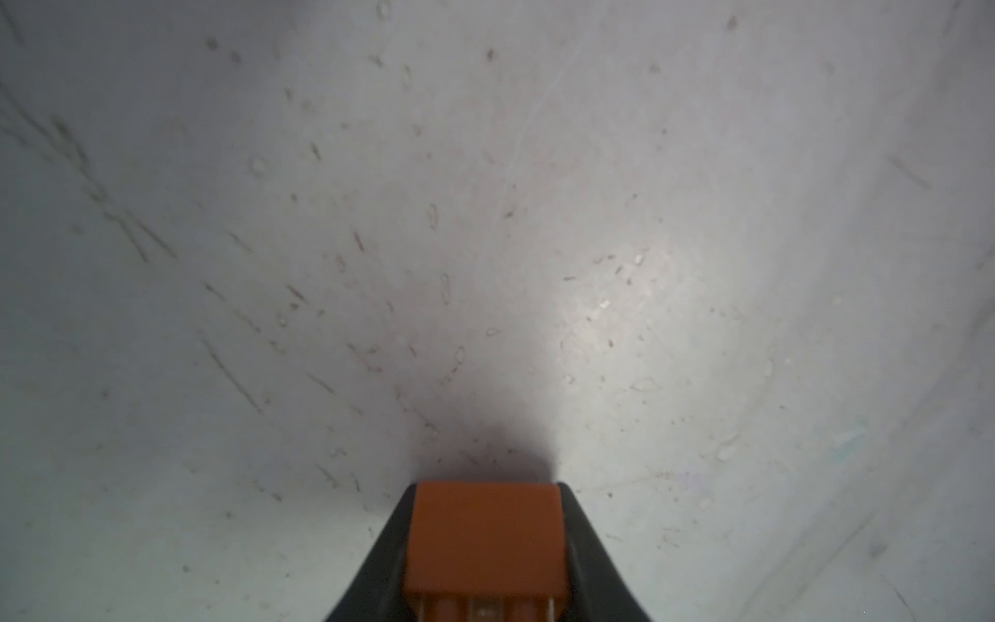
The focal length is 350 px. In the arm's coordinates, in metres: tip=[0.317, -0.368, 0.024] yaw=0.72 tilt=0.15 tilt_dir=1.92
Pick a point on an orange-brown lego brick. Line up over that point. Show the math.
Orange-brown lego brick: pixel (487, 530)
Spot straight below the gripper: (488, 494)
Error right in the picture ≈ -0.001 m
Error up in the picture ≈ 0.014 m (measured parallel to the ground, though from here the point appears below the landing spot)
Picture right, in the arm's axes = (cos(yaw), sin(yaw)) = (cos(0.72), sin(0.72)) = (0.752, 0.659)
Picture up, in the arm's axes = (-sin(yaw), cos(yaw)) = (-0.659, 0.752)
Move = error right × picture right + error up × picture up = -0.001 × (0.752, 0.659) + 0.014 × (-0.659, 0.752) = (-0.010, 0.010) m
New position = tip + move = (0.317, -0.368) + (-0.010, 0.010) = (0.307, -0.358) m
Distance to move = √((-0.010)² + 0.010²) = 0.014 m
Lined up before moving (within 0.02 m)? 0.014 < 0.02, so yes
